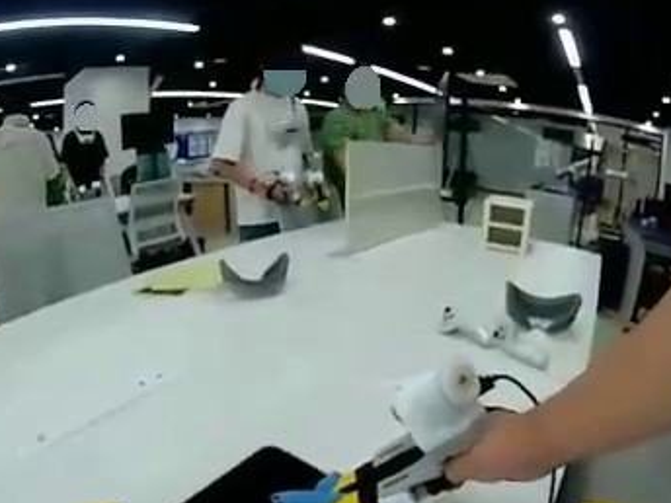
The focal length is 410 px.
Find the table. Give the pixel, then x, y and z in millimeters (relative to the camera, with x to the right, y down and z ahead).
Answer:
(84, 420), at (-380, 232, 498)

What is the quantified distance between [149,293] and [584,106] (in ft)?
21.498

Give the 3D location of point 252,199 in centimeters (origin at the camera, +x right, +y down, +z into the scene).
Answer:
(-35.3, -22.9, 175.2)

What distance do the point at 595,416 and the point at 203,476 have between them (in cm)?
41.6

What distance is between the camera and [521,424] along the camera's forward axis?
291 mm

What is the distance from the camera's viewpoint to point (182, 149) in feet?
18.897

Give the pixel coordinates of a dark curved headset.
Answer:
(541, 309)

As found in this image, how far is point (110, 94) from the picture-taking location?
208.40 inches

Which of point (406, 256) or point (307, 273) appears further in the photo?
point (406, 256)

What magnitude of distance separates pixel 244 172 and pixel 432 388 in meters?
1.498

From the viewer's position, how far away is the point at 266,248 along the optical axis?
1.447 meters

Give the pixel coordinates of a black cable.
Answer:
(531, 396)

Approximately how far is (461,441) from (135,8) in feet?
16.880

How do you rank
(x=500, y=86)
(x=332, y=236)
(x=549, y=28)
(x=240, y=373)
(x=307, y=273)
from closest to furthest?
(x=240, y=373), (x=307, y=273), (x=332, y=236), (x=549, y=28), (x=500, y=86)

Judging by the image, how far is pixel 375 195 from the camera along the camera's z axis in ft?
4.757

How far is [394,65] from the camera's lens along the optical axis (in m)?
5.846

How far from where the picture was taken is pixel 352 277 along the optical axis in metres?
1.131

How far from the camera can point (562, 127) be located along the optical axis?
5456mm

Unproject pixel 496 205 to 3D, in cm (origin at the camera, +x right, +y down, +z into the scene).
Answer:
(60.7, -19.2, 149.4)

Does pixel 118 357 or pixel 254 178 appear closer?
pixel 118 357
